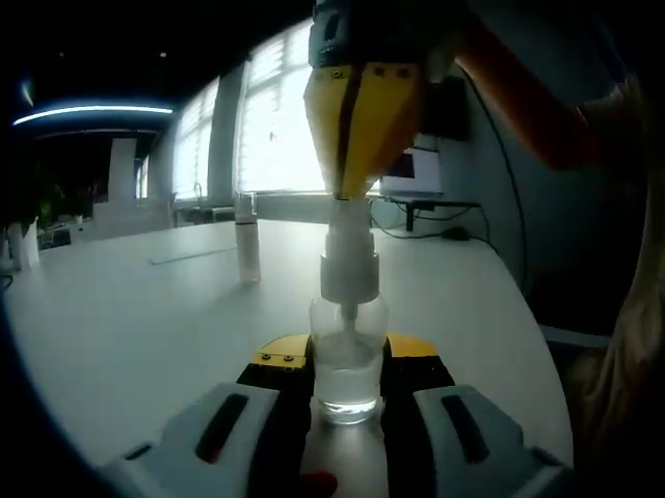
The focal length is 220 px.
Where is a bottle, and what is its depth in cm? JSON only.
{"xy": [349, 313], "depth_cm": 7.9}
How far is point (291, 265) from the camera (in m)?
0.367
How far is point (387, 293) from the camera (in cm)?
25.9
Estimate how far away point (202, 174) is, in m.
2.461
